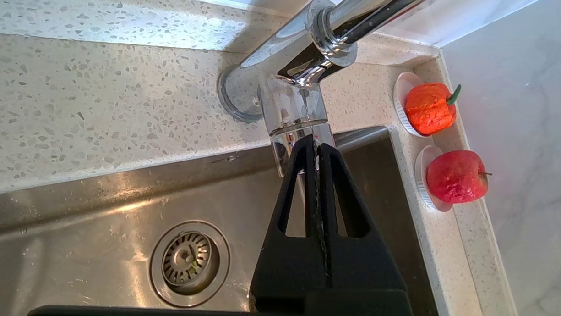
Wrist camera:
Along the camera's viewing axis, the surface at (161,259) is 16 in out.
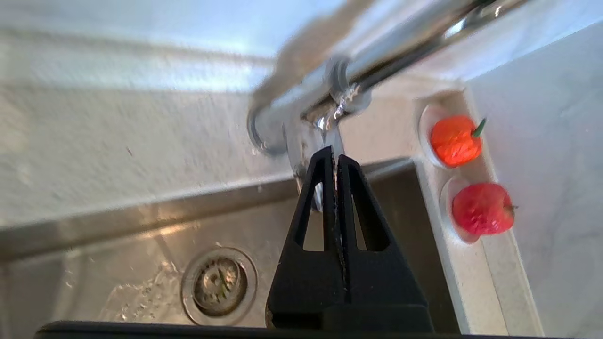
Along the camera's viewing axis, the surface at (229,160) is 11 in out.
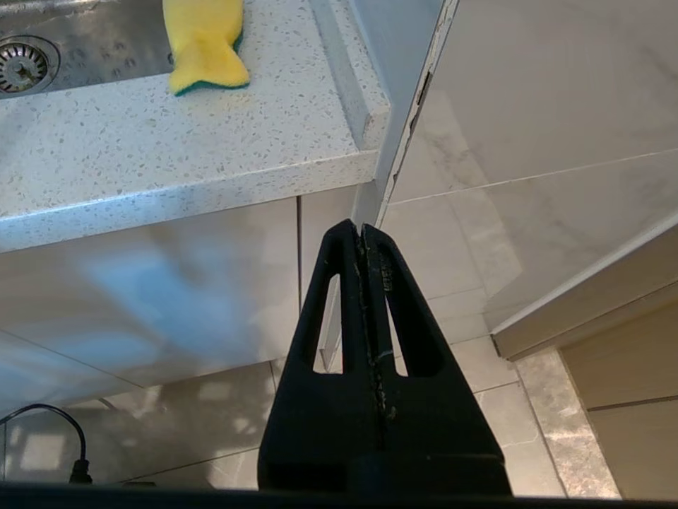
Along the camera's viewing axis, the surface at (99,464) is 37 in out.
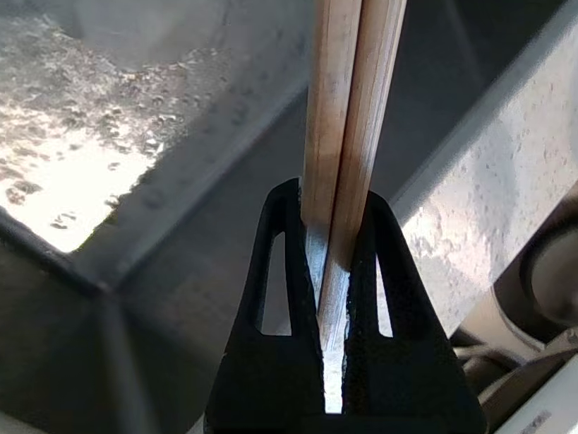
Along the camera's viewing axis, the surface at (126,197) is 17 in out.
